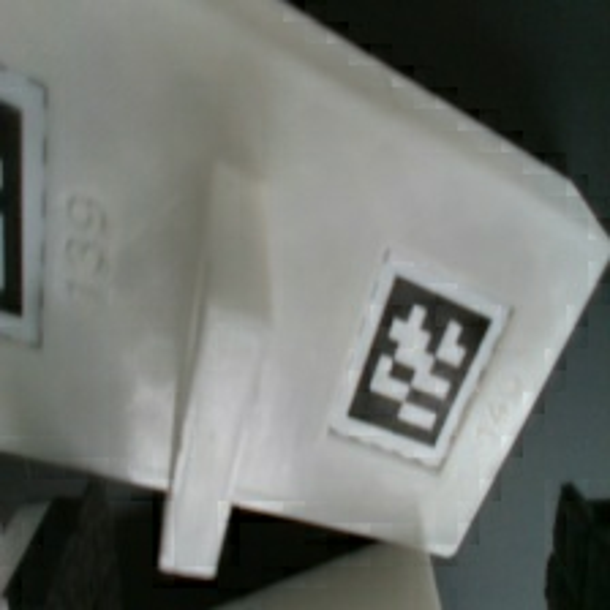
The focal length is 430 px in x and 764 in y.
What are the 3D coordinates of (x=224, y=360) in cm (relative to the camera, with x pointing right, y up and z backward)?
(-0.9, -0.4, -4.8)

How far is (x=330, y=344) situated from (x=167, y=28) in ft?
0.123

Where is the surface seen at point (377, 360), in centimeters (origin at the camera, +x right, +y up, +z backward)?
(1.2, -0.6, -7.7)

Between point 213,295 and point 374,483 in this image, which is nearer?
point 213,295

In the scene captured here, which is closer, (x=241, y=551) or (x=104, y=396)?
(x=104, y=396)

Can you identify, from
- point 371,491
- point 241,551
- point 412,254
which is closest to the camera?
point 412,254

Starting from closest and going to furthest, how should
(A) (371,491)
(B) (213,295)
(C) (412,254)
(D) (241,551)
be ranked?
(B) (213,295) < (C) (412,254) < (A) (371,491) < (D) (241,551)

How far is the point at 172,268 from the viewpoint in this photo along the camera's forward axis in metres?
0.064

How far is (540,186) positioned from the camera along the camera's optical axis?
0.070 meters

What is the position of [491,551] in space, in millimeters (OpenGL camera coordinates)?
(54, -42, -129)

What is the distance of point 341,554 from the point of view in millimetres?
118

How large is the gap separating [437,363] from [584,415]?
58mm

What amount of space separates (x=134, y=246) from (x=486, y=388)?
2.50 inches

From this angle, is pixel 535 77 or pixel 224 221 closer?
pixel 224 221

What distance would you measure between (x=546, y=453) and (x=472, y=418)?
0.045 m

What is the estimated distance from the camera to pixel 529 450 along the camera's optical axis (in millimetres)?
114

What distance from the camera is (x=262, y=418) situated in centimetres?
7.8

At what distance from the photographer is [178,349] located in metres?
0.069

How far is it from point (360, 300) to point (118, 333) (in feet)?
0.126

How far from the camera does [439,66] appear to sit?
0.242 feet

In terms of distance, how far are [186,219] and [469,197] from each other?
0.043m

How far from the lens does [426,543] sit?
3.86 inches

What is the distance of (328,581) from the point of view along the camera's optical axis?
0.378ft
